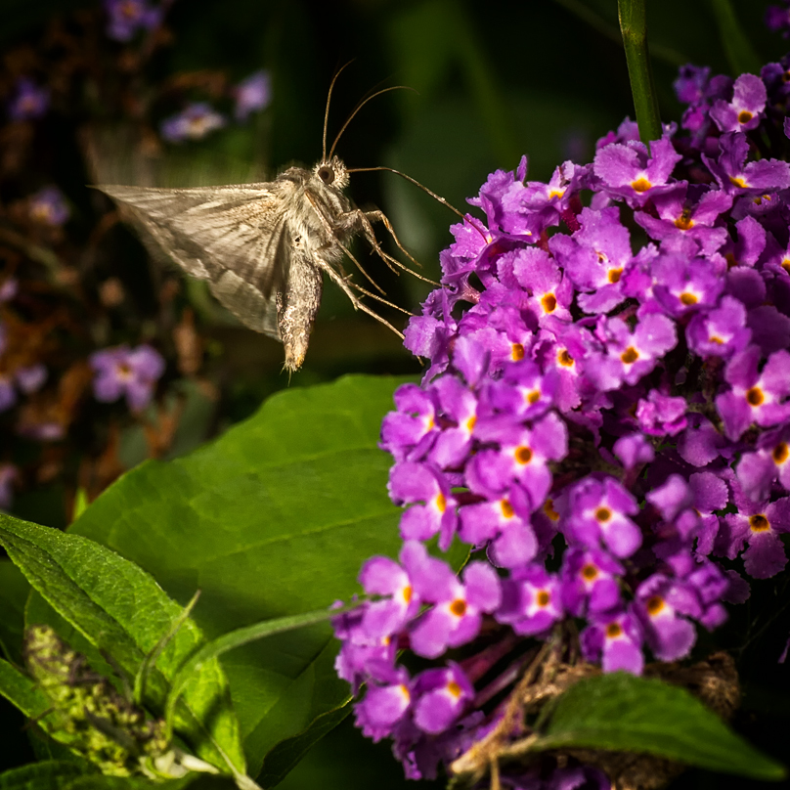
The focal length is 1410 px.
Question: I'd like the distance from the camera to the spot at pixel (x=605, y=584). Report lengths in cm.
Answer: Roughly 12.3 centimetres.

Question: depth from camera for the spot at pixel (x=543, y=205)
Report lengths in cm.
Answer: Roughly 14.0 centimetres.

Question: The spot at pixel (x=757, y=550) from the individual purple floret located at (x=452, y=605), distance? Report lengths in cm.
Answer: Roughly 3.1 centimetres.

Question: Is the individual purple floret located at (x=452, y=605) out past 8 centimetres from the camera? Answer yes or no.
Answer: Yes.

Question: What depth does the camera see the spot at pixel (x=757, y=550) at? Report lengths in cm.
Answer: Roughly 13.6 centimetres.

